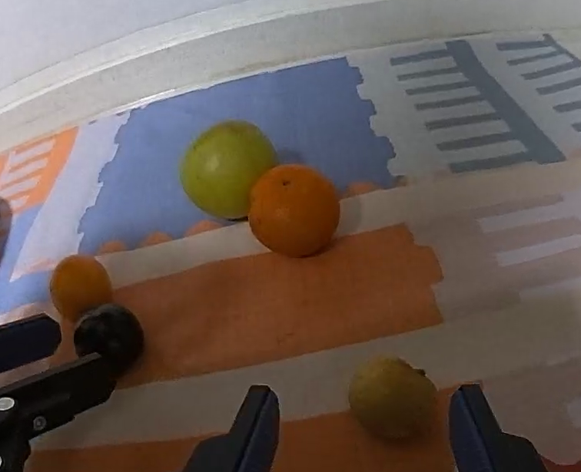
How far does the spot at column 83, row 19 lie from the point of view of this shot in centimeters?
=> 36.3 cm
is the spot at column 287, row 48 nearer to camera compared to the spot at column 334, row 314
Write 1 for yes and 0 for no.
=> 0
Could you check which is nearer to the camera, the spot at column 115, row 134 or the spot at column 509, row 349?
=> the spot at column 509, row 349
